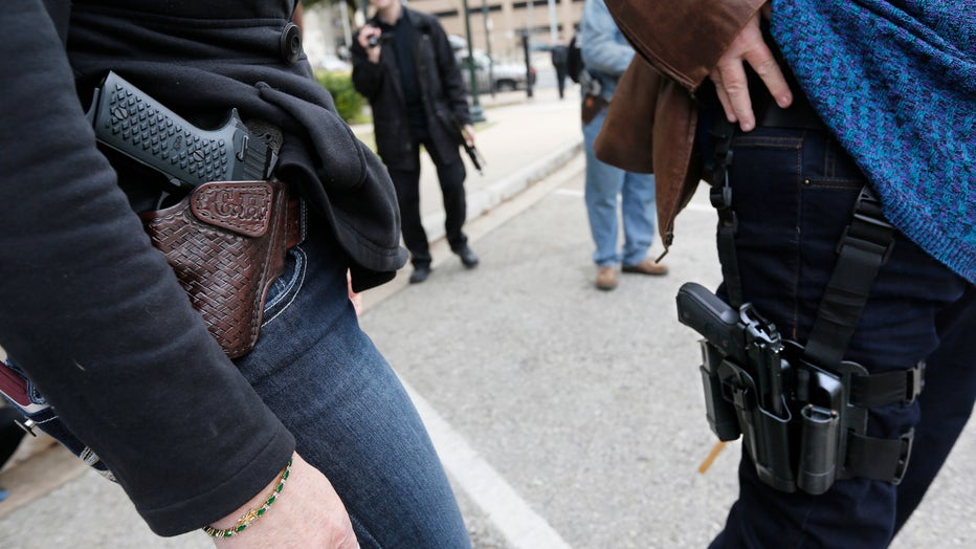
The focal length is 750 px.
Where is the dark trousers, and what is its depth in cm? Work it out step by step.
Location: (448, 194)
Endpoints: (427, 264), (428, 136)
Size in the image = √((428 - 427)² + (264 - 136)²) = 128 px
Physical size ≈ 76.4 cm
Distance from the camera = focal length · physical size / size in the image = 750 · 76.4 / 128 = 447.7 cm
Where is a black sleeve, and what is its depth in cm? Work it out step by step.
Location: (450, 74)
Endpoints: (434, 20), (465, 123)
Size in the image = √((465 - 434)² + (123 - 20)²) = 108 px
Physical size ≈ 62.8 cm
Distance from the camera = focal length · physical size / size in the image = 750 · 62.8 / 108 = 436.1 cm
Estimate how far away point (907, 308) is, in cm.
125.7
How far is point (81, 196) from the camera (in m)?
0.785
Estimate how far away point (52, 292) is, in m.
0.776
